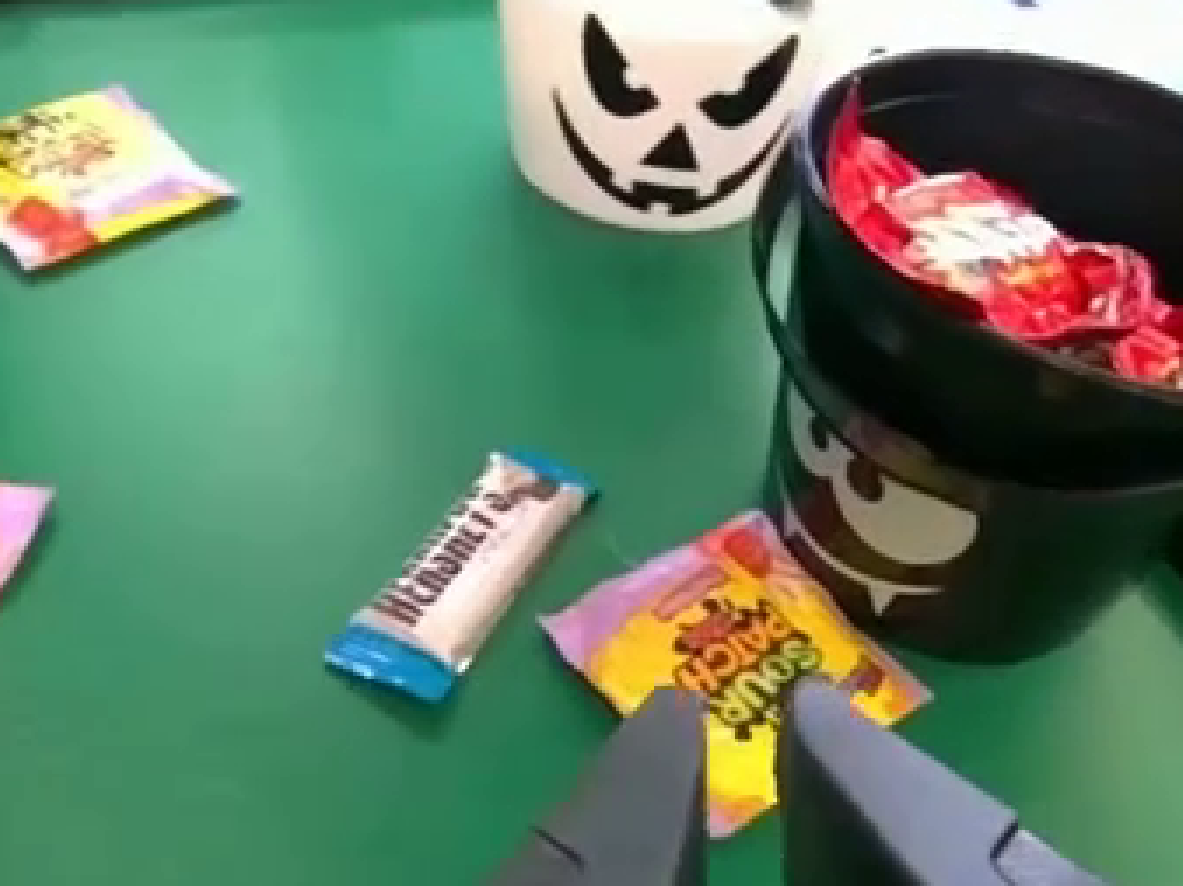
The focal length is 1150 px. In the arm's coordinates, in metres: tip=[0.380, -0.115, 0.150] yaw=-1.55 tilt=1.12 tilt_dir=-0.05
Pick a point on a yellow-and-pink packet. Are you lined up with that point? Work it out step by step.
Yellow-and-pink packet: pixel (712, 649)
Going straight down, the gripper lands: below the picture
Gap right in the picture ≈ 0.026 m
Gap up in the picture ≈ 0.122 m
Picture right, in the arm's axes = (cos(yaw), sin(yaw)) = (cos(-1.55), sin(-1.55)) = (0.021, -1.000)
Picture up, in the arm's axes = (-sin(yaw), cos(yaw)) = (1.000, 0.021)
Move = gap right × picture right + gap up × picture up = 0.026 × (0.021, -1.000) + 0.122 × (1.000, 0.021) = (0.123, -0.023) m
Target = tip + move = (0.380, -0.115) + (0.123, -0.023) = (0.503, -0.138) m
Length of the move = √(0.123² + (-0.023)²) = 0.125 m
Lined up (within 0.02 m)? 0.125 ≥ 0.02, so no
